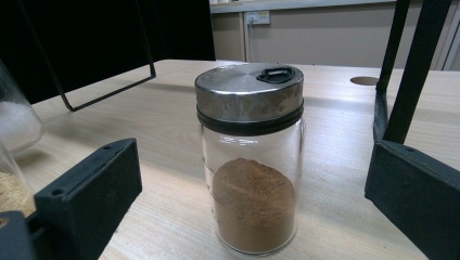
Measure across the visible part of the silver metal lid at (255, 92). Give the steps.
Real size ≈ 5.0 cm
Edge pixels: (196, 92), (302, 92)
Size in pixels = 302 - 196 = 106 px
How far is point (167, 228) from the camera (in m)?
0.172
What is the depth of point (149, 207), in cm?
19.3
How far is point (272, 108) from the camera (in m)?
0.103
